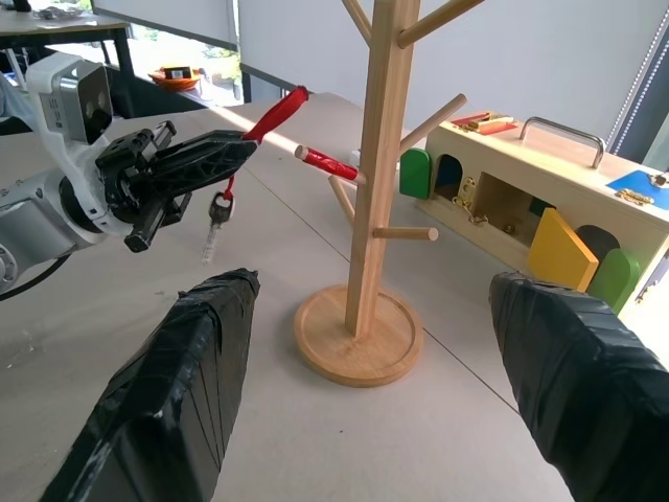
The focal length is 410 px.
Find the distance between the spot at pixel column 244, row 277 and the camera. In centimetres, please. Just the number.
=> 9.8
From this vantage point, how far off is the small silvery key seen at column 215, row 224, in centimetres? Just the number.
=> 34.5
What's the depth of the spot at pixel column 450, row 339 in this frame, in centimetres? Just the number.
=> 39.8
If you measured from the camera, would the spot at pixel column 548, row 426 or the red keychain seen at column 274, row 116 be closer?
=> spot at pixel column 548, row 426
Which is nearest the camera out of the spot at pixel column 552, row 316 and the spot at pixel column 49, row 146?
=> spot at pixel column 552, row 316
